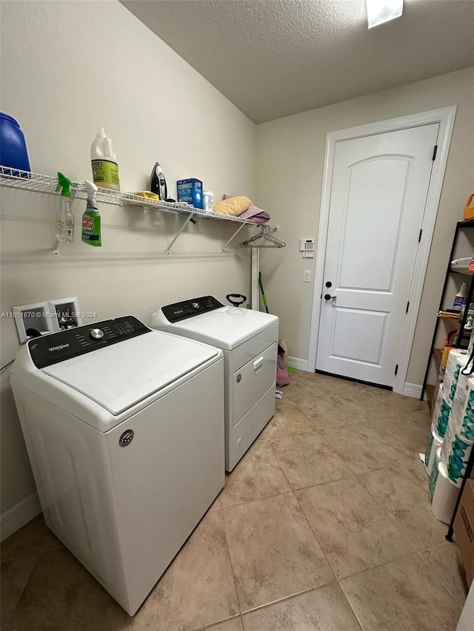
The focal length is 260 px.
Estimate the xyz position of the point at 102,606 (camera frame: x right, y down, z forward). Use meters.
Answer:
(-0.52, 1.12, 0.99)

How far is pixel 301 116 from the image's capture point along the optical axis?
95.3 inches

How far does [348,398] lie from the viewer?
239 centimetres

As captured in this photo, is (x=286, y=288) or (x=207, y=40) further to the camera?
(x=286, y=288)

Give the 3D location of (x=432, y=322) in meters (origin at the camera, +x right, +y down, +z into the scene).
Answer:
(1.68, 0.06, 2.21)

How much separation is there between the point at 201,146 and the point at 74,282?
56.5 inches

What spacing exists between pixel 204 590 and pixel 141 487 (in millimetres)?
588

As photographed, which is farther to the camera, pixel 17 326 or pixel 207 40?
pixel 207 40

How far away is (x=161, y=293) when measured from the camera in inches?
71.6

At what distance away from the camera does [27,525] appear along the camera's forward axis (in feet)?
4.19

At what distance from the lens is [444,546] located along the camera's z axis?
1.20 m

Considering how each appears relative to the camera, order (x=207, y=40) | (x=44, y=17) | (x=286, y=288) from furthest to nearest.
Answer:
(x=286, y=288), (x=207, y=40), (x=44, y=17)

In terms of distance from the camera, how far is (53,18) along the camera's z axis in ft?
3.63

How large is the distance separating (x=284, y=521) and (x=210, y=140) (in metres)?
2.63

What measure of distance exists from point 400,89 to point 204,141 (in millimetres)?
1589

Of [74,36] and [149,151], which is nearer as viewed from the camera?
[74,36]

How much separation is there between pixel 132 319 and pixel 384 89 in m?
2.62

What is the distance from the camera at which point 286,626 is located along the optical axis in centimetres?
95

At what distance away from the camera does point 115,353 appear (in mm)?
1139

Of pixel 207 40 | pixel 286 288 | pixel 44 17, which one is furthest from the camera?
pixel 286 288

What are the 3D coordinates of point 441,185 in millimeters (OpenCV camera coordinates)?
(1592, -1013, 1999)

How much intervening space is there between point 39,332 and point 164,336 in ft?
1.84

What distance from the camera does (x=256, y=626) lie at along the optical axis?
95 cm
